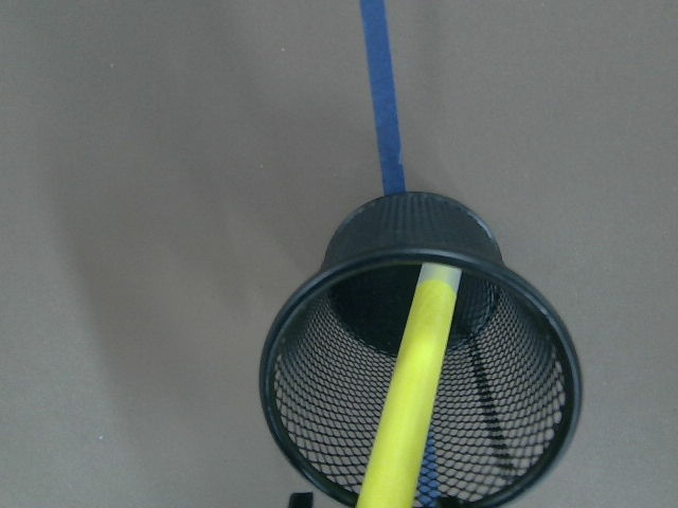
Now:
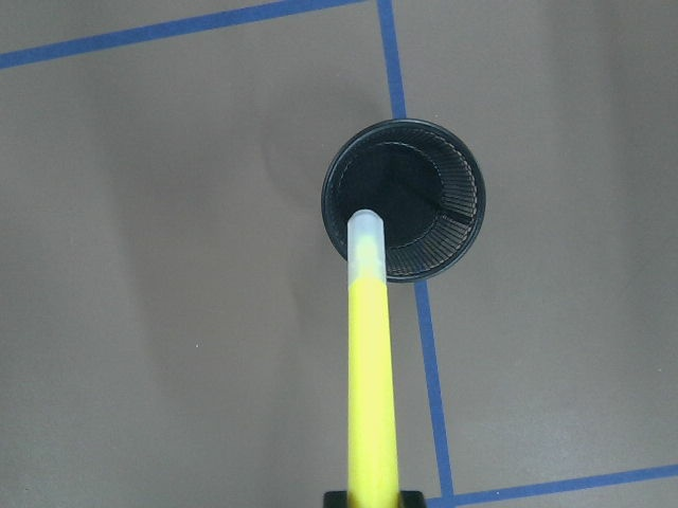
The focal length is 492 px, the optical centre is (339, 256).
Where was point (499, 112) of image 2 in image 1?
[562, 116]
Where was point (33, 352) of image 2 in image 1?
out of view
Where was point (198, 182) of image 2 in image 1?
[76, 216]
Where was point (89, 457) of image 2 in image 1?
out of view
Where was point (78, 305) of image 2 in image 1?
out of view
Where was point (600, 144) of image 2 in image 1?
out of view
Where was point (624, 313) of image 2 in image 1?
out of view
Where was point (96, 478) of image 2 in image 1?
out of view
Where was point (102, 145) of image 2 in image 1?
out of view
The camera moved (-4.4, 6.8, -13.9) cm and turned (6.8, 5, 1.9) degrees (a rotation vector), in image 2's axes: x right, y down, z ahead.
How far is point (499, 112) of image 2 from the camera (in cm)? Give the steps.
Same point in image 1: (562, 116)
Lens distortion: small
With the camera's turn undone = (562, 116) rotated by (-6.8, -5, -1.9) degrees = (504, 175)
Parallax in y = 175 − 112 = 63 px
Pixels from centre = 175 − 256 = -81 px
Depth = (focal length × move down − pixels from centre × move ahead) ÷ parallax = (492 × 6.8 − (-81) × (-13.9)) ÷ 63 = (3345.6 − 1125.9) ÷ 63 = 2219.7 ÷ 63 = 35.2 cm
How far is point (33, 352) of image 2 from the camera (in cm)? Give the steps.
Same point in image 1: out of view, so can't triangulate
Estimated depth ≈ 39.3 cm
